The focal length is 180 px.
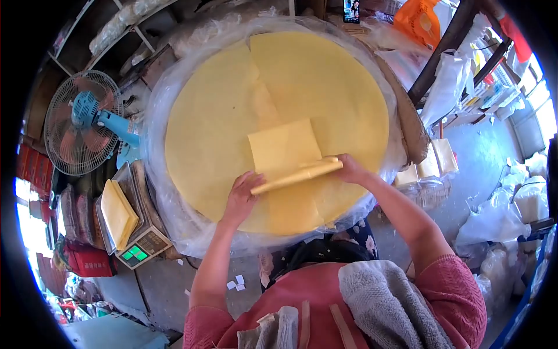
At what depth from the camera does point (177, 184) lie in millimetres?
506

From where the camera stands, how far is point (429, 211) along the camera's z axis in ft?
2.76

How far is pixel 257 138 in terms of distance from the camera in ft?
1.73

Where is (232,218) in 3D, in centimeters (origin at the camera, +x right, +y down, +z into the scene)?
(-13.3, 9.7, 40.0)

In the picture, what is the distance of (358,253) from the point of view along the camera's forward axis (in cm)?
41.0

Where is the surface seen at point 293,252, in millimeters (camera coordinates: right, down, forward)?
(13, 221, 500)

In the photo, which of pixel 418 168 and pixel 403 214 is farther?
pixel 418 168

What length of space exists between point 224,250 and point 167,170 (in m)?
0.36

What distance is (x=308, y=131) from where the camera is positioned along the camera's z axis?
0.51m

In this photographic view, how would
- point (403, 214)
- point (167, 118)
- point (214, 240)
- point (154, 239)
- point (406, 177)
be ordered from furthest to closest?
point (406, 177), point (167, 118), point (154, 239), point (214, 240), point (403, 214)

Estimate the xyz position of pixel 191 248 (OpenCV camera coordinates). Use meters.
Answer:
(-0.275, 0.199, 0.422)

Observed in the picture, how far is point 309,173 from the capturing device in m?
0.37

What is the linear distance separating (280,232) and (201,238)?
228 millimetres

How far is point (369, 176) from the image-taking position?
0.38 metres

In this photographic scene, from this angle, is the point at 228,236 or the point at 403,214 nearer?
the point at 403,214

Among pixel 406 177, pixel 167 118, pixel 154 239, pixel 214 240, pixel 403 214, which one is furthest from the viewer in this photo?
pixel 406 177

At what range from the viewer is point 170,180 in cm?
50.1

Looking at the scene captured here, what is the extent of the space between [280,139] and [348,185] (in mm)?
239

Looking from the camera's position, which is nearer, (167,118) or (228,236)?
(228,236)

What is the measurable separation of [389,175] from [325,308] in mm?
405

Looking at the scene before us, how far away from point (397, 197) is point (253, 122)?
46.2cm

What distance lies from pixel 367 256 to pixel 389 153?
0.30 meters

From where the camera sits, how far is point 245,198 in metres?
0.42
